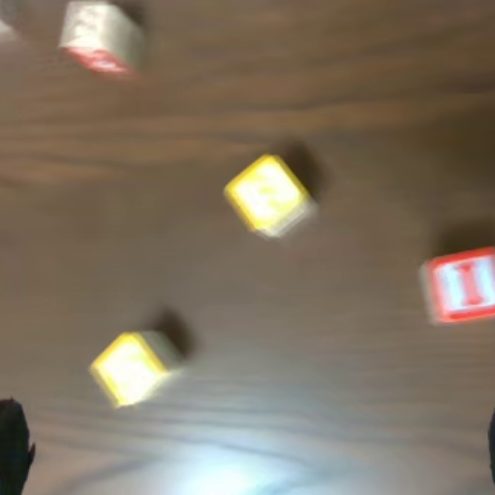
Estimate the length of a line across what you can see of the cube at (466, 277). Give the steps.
Actual size ~ 3.0 cm
Opposite edges: (461, 252), (474, 318)
Size in the image = sqrt((474 - 461)**2 + (318 - 252)**2) = 67 px
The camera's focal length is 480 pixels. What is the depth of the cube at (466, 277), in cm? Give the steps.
Depth = focal length * actual size / size in the image = 480 * 3.0 / 67 = 21.5 cm
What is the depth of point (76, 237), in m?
0.314
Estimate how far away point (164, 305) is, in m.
0.290
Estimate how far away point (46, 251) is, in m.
0.320
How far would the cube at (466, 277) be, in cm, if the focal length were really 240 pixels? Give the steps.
Depth = focal length * actual size / size in the image = 240 * 3.0 / 67 = 10.7 cm
